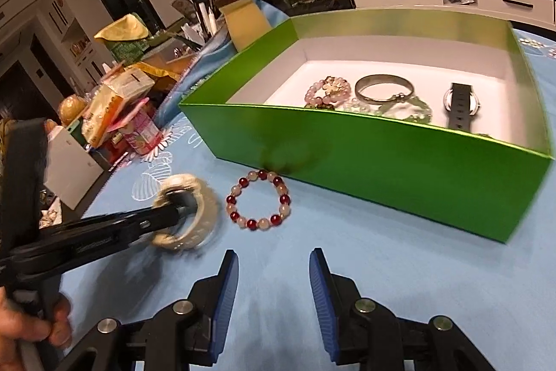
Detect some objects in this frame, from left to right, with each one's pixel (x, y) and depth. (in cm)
red beaded bracelet: [275, 220], 18.8 cm
pink beaded bracelet: [337, 90], 25.5 cm
silver bangle: [366, 82], 25.1 cm
black wristwatch: [462, 104], 15.6 cm
green box: [479, 184], 9.9 cm

